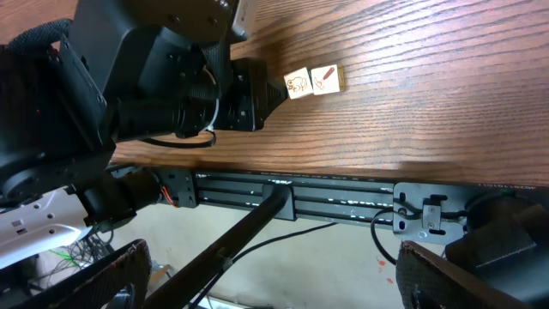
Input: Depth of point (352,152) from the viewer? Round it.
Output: approximately 35 centimeters
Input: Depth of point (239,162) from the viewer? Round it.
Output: approximately 44 centimeters
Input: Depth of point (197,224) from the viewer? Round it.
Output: approximately 175 centimeters
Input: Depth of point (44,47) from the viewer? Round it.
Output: approximately 17 centimeters
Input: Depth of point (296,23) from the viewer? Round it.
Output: approximately 34 centimeters
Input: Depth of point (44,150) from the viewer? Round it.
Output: approximately 15 centimeters
